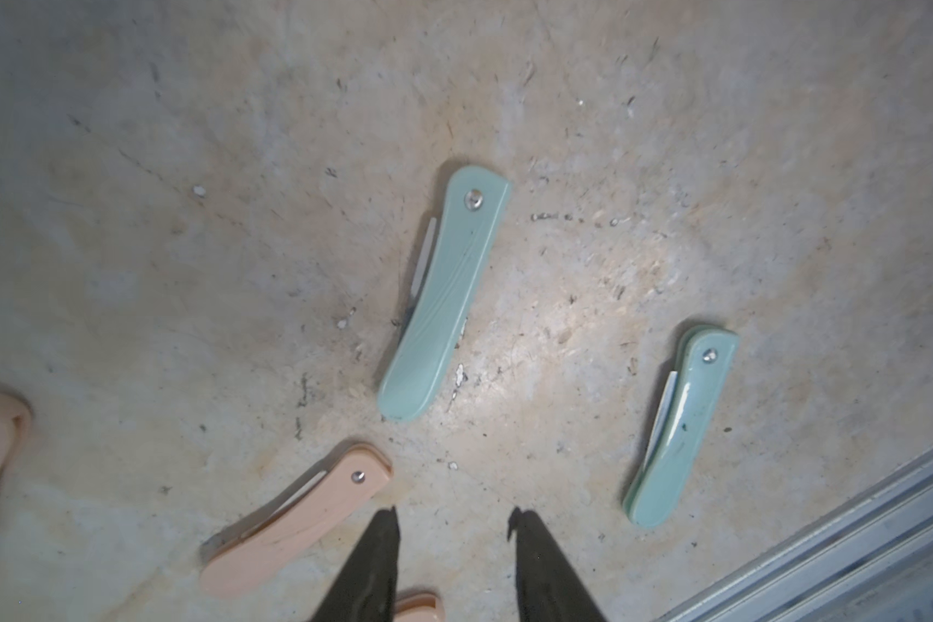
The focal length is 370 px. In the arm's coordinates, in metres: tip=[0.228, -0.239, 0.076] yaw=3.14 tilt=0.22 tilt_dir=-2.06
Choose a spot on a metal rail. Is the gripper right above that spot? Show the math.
Metal rail: at (844, 539)
Going straight down, the gripper lands at: (430, 405)
Offset right in the image ~ 0.234 m
Offset up in the image ~ -0.098 m
Image right, in the arm's axes = (cos(yaw), sin(yaw)) = (cos(3.14), sin(3.14)) = (-1.000, 0.002)
Image up, in the arm's axes = (-sin(yaw), cos(yaw)) = (-0.002, -1.000)
Move = offset right * image right + offset up * image up = 0.234 * (-1.000, 0.002) + (-0.098) * (-0.002, -1.000) = (-0.234, 0.098) m
Target = tip + move = (0.228, -0.239) + (-0.234, 0.098) = (-0.006, -0.141) m
Length of the move = sqrt((-0.234)**2 + 0.098**2) = 0.254 m
Lined up (within 0.02 m)? 0.254 >= 0.02, so no
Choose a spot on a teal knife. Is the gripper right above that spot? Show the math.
Teal knife: at (442, 297)
Going straight down, the gripper lands at: (430, 405)
Offset right in the image ~ 0.006 m
Offset up in the image ~ 0.042 m
Image right, in the arm's axes = (cos(yaw), sin(yaw)) = (cos(3.14), sin(3.14)) = (-1.000, 0.002)
Image up, in the arm's axes = (-sin(yaw), cos(yaw)) = (-0.002, -1.000)
Move = offset right * image right + offset up * image up = 0.006 * (-1.000, 0.002) + 0.042 * (-0.002, -1.000) = (-0.006, -0.042) m
Target = tip + move = (0.228, -0.239) + (-0.006, -0.042) = (0.222, -0.281) m
Length of the move = sqrt((-0.006)**2 + (-0.042)**2) = 0.042 m
Lined up (within 0.02 m)? 0.042 >= 0.02, so no
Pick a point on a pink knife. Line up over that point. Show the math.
Pink knife: at (300, 522)
Going straight down, the gripper lands at: (430, 405)
Offset right in the image ~ -0.057 m
Offset up in the image ~ -0.050 m
Image right, in the arm's axes = (cos(yaw), sin(yaw)) = (cos(3.14), sin(3.14)) = (-1.000, 0.002)
Image up, in the arm's axes = (-sin(yaw), cos(yaw)) = (-0.002, -1.000)
Move = offset right * image right + offset up * image up = -0.057 * (-1.000, 0.002) + (-0.050) * (-0.002, -1.000) = (0.057, 0.050) m
Target = tip + move = (0.228, -0.239) + (0.057, 0.050) = (0.285, -0.189) m
Length of the move = sqrt(0.057**2 + 0.050**2) = 0.076 m
Lined up to begin with (within 0.02 m)? 0.076 >= 0.02, so no
